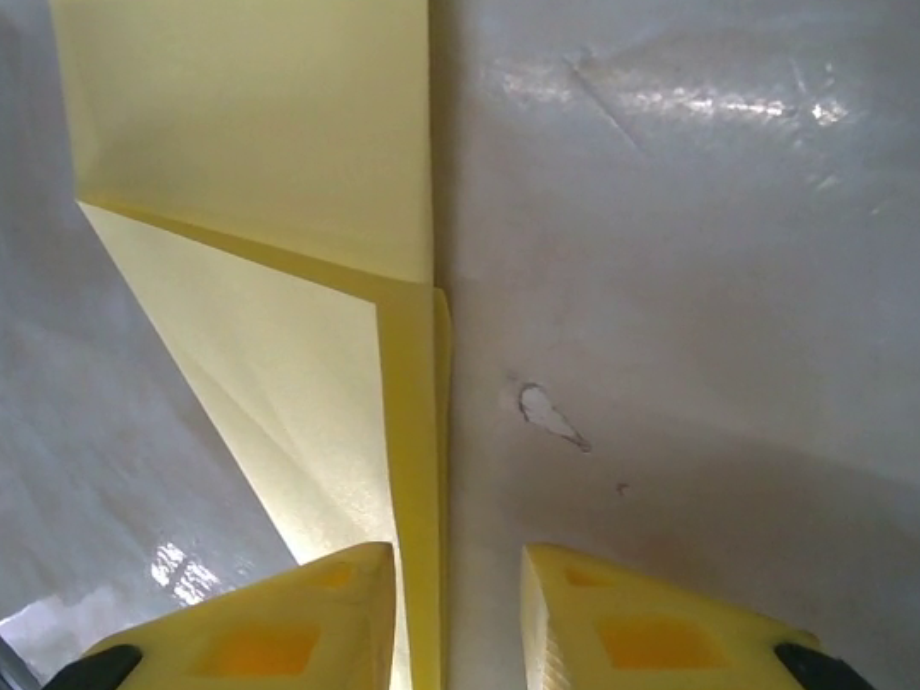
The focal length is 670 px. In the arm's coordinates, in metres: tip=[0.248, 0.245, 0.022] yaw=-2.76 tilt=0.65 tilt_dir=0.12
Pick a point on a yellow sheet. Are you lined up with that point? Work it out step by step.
Yellow sheet: at (243, 43)
Spot straight below the gripper: (506, 534)
Error right in the image ≈ -0.047 m
Error up in the image ≈ 0.073 m
Image right, in the arm's axes = (cos(yaw), sin(yaw)) = (cos(-2.76), sin(-2.76)) = (-0.928, -0.372)
Image up, in the arm's axes = (-sin(yaw), cos(yaw)) = (0.372, -0.928)
Move = error right * image right + error up * image up = -0.047 * (-0.928, -0.372) + 0.073 * (0.372, -0.928) = (0.071, -0.050) m
Target = tip + move = (0.248, 0.245) + (0.071, -0.050) = (0.319, 0.195) m
Length of the move = sqrt(0.071^2 + (-0.050)^2) = 0.087 m
Lined up (within 0.02 m)? 0.087 >= 0.02, so no
